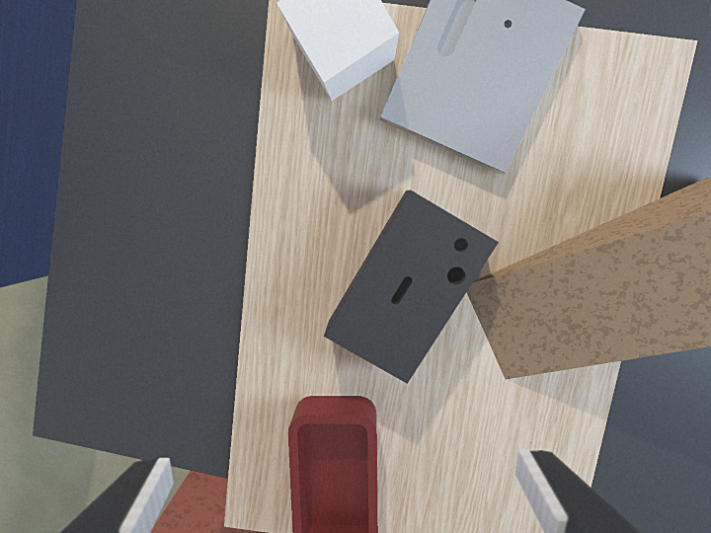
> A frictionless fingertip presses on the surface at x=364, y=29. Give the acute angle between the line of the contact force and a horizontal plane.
90 degrees
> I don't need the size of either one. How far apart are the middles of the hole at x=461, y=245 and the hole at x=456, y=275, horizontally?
1.8 centimeters
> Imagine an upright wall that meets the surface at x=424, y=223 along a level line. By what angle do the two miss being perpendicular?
0 degrees
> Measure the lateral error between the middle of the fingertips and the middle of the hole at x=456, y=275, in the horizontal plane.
5.7 centimeters
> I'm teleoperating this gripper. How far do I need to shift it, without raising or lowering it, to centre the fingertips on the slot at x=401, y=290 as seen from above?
2.4 centimeters
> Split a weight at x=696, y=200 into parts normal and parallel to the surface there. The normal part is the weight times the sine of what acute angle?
0 degrees
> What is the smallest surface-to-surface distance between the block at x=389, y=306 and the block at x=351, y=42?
7.1 centimeters
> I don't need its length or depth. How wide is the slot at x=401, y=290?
0.5 centimeters
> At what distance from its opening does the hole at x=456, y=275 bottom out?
1.2 centimeters
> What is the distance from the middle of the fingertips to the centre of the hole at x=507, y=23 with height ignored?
17.9 centimeters
